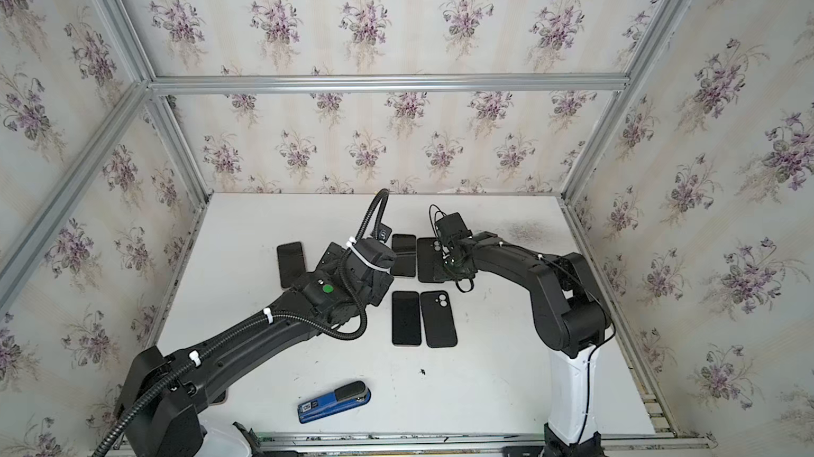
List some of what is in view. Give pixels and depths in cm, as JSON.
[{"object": "blue black stapler", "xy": [356, 393], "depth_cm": 78.7}]
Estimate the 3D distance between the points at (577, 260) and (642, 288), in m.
0.543
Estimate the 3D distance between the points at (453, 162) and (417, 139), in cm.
14.4
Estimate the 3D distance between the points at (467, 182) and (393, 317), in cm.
55.4
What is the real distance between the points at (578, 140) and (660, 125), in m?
0.256
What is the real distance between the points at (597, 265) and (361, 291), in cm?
86.1
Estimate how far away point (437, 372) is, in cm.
87.1
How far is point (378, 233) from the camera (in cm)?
68.1
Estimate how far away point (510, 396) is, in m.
0.846
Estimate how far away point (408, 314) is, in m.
0.959
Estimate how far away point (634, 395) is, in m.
0.855
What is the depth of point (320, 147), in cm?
116.9
